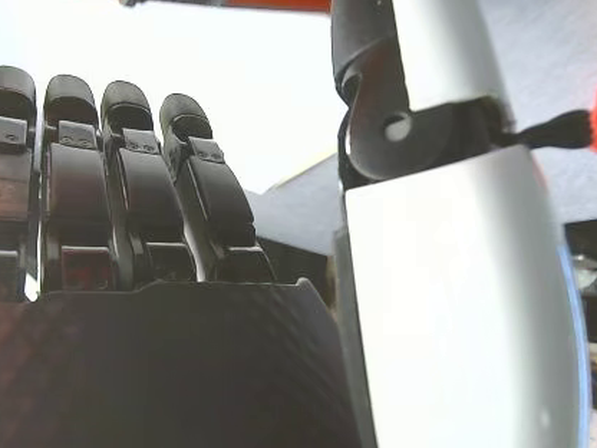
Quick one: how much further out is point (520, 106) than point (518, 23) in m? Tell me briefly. Roughly 0.063m.
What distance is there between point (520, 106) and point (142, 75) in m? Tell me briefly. 0.241m or so.
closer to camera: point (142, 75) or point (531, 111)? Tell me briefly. The closer one is point (531, 111).
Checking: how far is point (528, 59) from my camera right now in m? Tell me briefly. Approximately 0.219m.
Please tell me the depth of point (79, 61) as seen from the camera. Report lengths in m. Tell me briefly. Maybe 0.316m.
